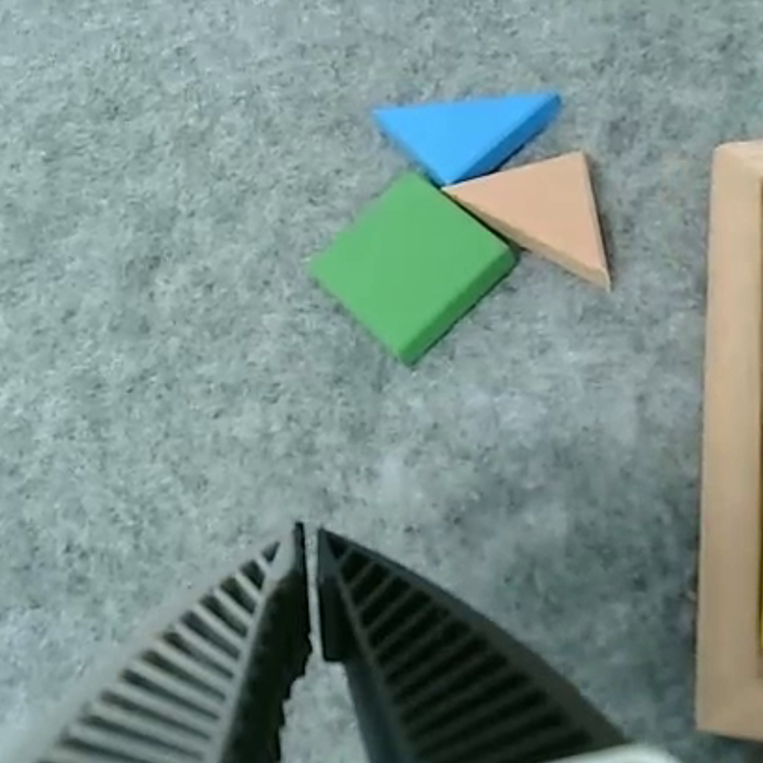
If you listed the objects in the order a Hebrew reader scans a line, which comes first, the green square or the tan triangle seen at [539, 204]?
the tan triangle

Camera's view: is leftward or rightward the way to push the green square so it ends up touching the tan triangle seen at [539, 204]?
rightward

